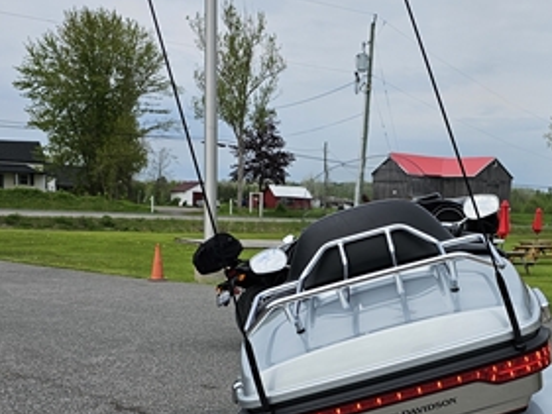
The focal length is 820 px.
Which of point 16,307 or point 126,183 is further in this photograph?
point 126,183

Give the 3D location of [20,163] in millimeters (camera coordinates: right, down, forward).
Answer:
(-24107, -3811, 84920)

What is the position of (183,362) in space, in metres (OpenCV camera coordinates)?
(-0.87, 1.49, 7.97)

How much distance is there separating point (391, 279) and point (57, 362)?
5.99 meters

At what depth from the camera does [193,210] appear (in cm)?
6278

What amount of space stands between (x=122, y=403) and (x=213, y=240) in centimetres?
339

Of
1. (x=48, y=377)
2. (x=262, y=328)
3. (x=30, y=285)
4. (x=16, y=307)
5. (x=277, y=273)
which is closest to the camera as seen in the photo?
(x=262, y=328)

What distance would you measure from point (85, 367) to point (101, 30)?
60.2 meters

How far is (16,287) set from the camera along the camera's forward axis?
15.0m

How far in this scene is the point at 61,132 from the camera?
64.5 m

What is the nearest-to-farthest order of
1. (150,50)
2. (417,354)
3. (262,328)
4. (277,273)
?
1. (417,354)
2. (262,328)
3. (277,273)
4. (150,50)

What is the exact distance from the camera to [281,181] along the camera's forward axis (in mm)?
76036

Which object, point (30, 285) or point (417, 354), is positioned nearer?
point (417, 354)

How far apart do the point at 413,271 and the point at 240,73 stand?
161 ft

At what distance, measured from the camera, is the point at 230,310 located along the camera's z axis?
38.6 ft

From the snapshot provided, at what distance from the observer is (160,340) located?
9.25 meters

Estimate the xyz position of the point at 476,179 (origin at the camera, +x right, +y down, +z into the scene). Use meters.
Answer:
(12.60, -1.79, 51.18)

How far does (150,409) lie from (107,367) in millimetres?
1626

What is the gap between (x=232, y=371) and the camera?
744cm

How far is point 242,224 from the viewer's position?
4232cm

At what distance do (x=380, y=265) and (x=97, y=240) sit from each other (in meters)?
30.0

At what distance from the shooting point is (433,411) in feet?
6.85

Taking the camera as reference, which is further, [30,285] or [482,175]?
[482,175]
